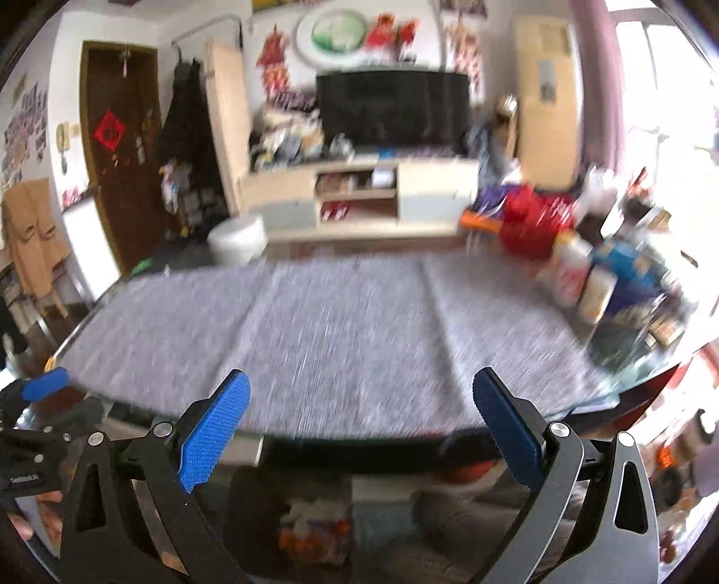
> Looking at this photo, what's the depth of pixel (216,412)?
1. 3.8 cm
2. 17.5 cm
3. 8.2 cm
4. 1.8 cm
3
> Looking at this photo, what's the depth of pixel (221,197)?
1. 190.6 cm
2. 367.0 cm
1
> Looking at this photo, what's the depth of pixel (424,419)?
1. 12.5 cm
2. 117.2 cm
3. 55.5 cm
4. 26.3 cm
4
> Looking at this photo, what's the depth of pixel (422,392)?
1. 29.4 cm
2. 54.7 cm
1
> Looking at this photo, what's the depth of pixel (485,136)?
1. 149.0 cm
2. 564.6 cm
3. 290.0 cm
1
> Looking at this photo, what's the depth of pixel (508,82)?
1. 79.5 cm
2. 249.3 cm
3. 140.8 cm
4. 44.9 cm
3
